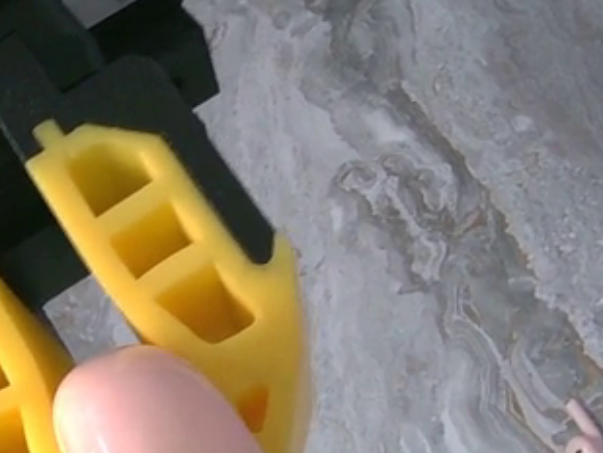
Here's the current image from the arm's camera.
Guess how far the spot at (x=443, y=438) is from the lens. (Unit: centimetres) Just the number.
37.9

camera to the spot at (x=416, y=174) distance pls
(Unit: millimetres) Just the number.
460

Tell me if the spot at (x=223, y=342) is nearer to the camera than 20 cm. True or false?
true

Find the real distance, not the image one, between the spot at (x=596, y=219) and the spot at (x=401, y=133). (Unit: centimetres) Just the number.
12.9

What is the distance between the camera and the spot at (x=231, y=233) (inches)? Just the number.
4.6

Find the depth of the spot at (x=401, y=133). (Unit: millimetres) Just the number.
479

